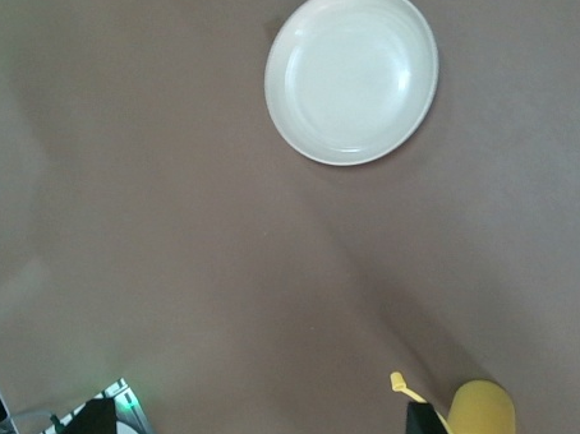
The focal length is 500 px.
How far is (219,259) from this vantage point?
655 millimetres

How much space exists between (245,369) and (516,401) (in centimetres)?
32.6

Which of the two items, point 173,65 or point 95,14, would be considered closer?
point 173,65

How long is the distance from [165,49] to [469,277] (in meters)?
0.492

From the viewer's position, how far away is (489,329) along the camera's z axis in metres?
0.518

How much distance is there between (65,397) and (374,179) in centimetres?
59.9

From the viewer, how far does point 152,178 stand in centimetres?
69.6

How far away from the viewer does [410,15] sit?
20.72 inches

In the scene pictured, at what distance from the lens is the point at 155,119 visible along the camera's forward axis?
2.268 feet

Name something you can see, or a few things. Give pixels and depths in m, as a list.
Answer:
- bottle (477, 416): 0.427 m

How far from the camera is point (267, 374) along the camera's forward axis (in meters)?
0.629

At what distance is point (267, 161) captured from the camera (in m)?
0.622

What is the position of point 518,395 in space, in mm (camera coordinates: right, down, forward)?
(240, 188, 507)

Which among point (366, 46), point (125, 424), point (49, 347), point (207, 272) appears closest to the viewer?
point (366, 46)

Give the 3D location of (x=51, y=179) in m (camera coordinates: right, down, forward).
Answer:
(-0.371, -0.058, 0.775)

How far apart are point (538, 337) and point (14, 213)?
30.82 inches

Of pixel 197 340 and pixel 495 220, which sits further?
pixel 197 340

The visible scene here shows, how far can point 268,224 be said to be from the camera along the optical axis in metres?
0.623
